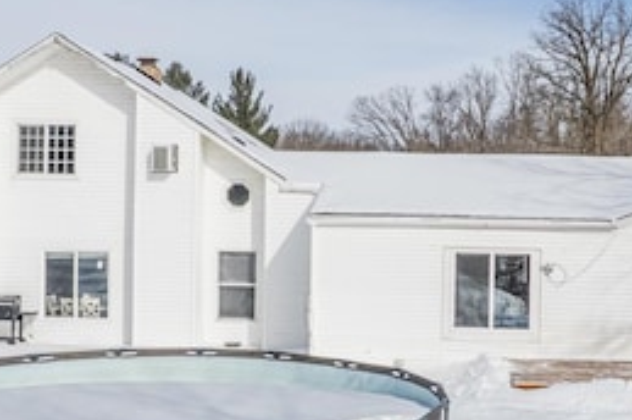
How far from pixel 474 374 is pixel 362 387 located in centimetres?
221

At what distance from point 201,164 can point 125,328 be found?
343cm

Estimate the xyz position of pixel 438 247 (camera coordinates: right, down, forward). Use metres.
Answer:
(2.11, 0.65, 14.69)

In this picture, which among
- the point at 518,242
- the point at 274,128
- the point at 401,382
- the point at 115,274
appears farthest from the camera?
the point at 274,128

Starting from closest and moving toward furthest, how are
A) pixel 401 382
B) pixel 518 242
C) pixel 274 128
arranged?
pixel 401 382 → pixel 518 242 → pixel 274 128

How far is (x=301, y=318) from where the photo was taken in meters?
16.3

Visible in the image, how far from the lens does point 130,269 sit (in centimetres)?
1699

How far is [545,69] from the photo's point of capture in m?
41.9

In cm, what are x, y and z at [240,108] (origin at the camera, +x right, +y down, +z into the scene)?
(-324, -447, 3898)

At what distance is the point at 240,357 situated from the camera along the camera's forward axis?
12192 millimetres

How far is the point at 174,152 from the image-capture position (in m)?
16.8

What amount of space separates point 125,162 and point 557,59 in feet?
94.6

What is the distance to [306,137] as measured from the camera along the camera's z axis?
58.8 metres

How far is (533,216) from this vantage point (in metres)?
14.4

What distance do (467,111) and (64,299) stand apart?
115 feet

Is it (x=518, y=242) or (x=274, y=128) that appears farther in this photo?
(x=274, y=128)

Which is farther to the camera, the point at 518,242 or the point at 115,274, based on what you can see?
the point at 115,274

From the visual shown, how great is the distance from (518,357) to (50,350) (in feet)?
28.3

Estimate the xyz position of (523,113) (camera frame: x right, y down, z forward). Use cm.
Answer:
(1090, -507, 4432)

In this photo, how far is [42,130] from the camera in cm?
1774

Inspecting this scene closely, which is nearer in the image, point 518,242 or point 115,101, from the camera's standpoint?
point 518,242

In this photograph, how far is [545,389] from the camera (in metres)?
11.6

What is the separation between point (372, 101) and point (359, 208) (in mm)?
39117
